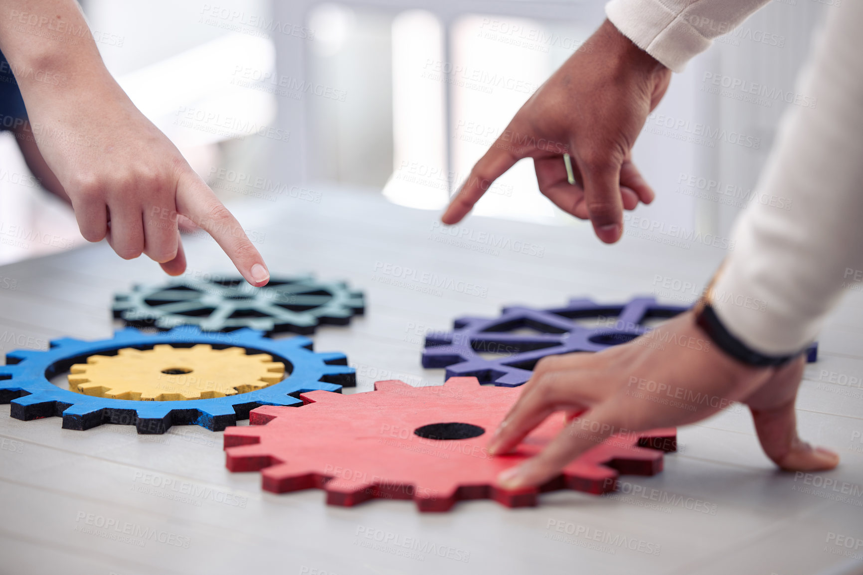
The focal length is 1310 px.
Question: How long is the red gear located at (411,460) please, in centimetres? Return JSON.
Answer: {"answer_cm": 22.9}

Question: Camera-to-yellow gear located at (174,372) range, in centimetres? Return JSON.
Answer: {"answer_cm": 82.0}

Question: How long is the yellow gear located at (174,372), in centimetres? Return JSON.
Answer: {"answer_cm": 13.1}

